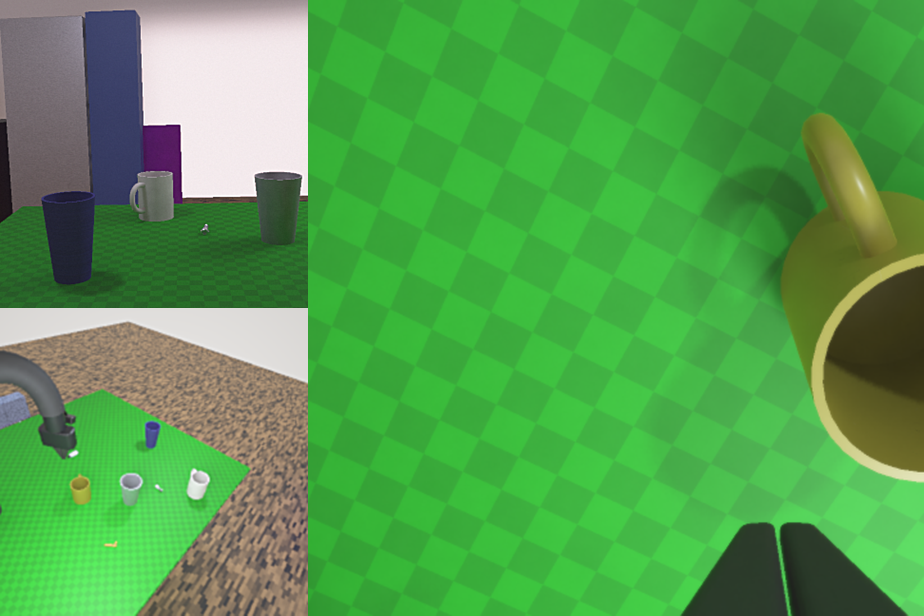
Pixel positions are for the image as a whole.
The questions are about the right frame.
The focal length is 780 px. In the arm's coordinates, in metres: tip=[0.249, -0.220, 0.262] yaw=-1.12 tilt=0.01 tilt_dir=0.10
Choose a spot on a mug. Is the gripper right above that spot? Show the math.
Mug: at (917, 335)
Spot straight below the gripper: (729, 245)
Offset right in the image: about 0.066 m
Offset up in the image: about -0.034 m
Image right, in the arm's axes = (cos(yaw), sin(yaw)) = (cos(-1.12), sin(-1.12)) = (0.436, -0.900)
Image up, in the arm's axes = (-sin(yaw), cos(yaw)) = (0.900, 0.436)
Move = offset right * image right + offset up * image up = 0.066 * (0.436, -0.900) + (-0.034) * (0.900, 0.436) = (-0.002, -0.074) m
New position = tip + move = (0.249, -0.220) + (-0.002, -0.074) = (0.247, -0.294) m
Distance to move = sqrt((-0.002)^2 + (-0.074)^2) = 0.074 m
Lined up (within 0.02 m)? 0.074 >= 0.02, so no
